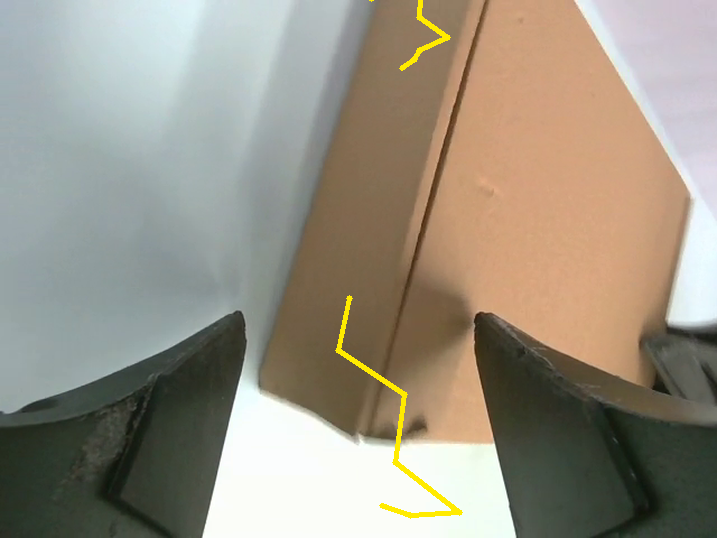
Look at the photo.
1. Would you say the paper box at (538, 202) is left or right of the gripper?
right
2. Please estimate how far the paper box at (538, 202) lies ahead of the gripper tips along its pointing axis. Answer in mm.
42
